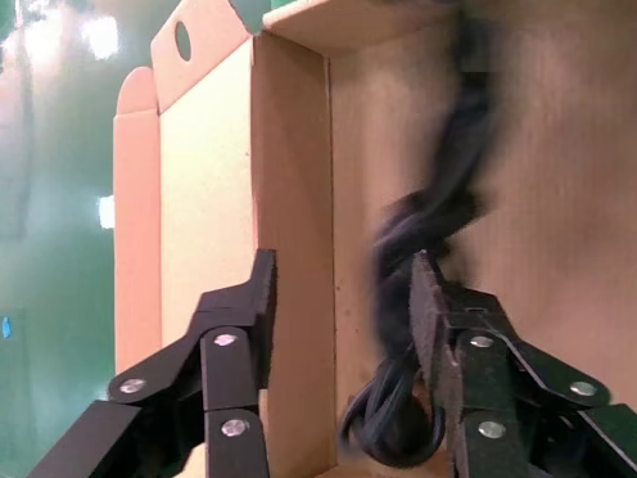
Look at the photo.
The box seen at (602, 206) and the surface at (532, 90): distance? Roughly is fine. approx. 6 centimetres
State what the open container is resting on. A green surface
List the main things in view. Gripper, black cable, cardboard box, green surface
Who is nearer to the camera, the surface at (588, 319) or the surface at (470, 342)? the surface at (470, 342)
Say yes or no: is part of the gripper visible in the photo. Yes, it is.
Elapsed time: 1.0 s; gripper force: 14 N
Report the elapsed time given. The elapsed time is 1.0 s.
